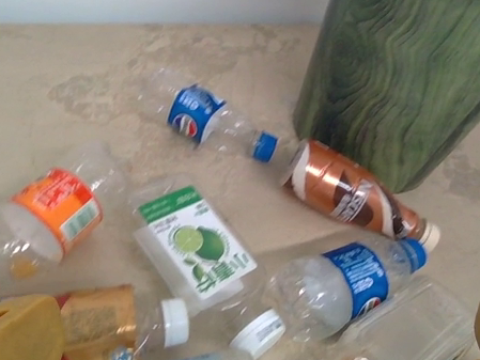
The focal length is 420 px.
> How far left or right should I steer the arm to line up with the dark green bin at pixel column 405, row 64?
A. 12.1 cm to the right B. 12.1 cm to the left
A. 12.1 cm to the right
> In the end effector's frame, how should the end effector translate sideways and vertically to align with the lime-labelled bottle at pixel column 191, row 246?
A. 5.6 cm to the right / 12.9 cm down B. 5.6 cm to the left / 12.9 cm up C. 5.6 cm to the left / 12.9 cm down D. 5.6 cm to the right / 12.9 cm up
C. 5.6 cm to the left / 12.9 cm down
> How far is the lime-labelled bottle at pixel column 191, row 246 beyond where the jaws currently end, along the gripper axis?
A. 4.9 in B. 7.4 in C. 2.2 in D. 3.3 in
B. 7.4 in
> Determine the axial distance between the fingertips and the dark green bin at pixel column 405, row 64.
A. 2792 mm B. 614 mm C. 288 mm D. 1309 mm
C. 288 mm
